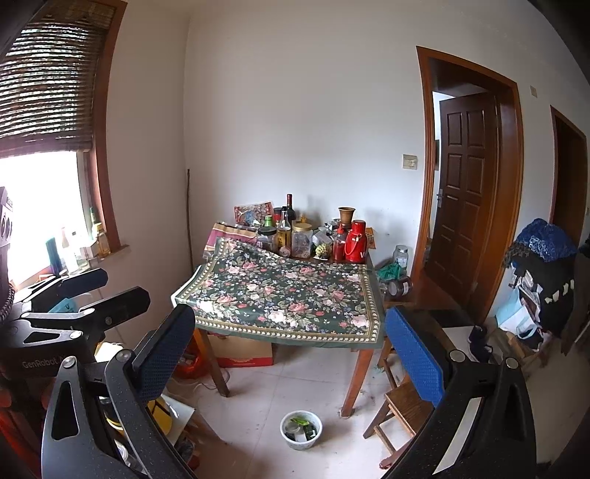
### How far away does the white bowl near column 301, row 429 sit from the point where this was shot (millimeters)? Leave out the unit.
792

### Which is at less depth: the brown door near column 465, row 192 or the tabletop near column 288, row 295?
tabletop

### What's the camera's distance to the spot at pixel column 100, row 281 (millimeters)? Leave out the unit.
164

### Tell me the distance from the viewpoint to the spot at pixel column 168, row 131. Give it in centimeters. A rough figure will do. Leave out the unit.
115

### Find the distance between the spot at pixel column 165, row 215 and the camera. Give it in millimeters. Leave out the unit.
1248

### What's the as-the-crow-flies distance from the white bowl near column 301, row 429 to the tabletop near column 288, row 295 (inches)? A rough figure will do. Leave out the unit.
27

